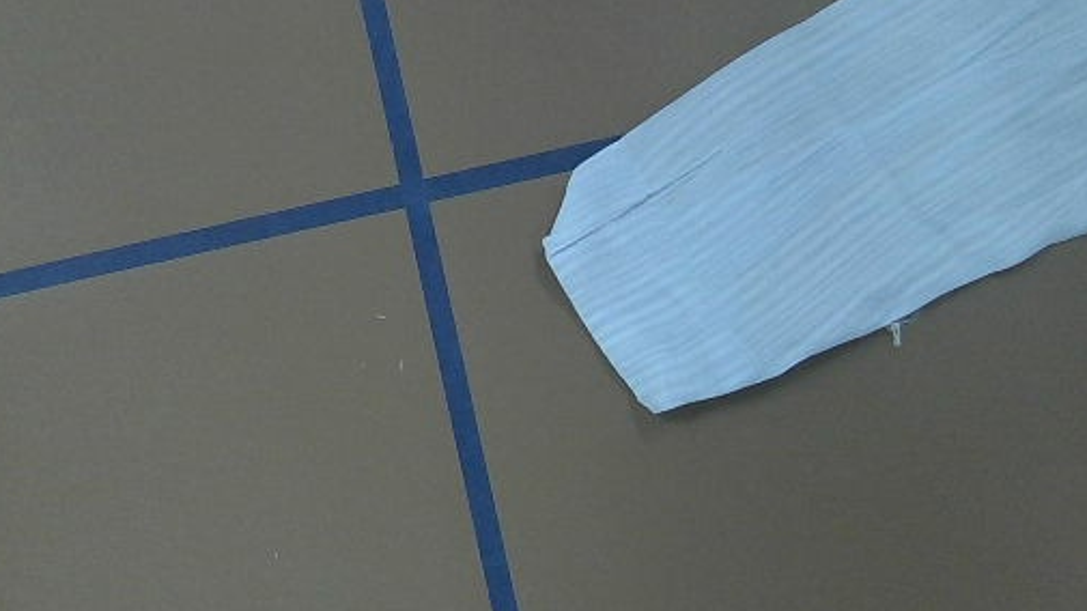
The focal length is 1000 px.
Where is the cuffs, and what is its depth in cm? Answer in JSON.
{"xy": [692, 285], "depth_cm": 39.8}
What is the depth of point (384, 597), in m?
0.398
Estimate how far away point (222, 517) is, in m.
0.403
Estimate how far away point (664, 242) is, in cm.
40.0
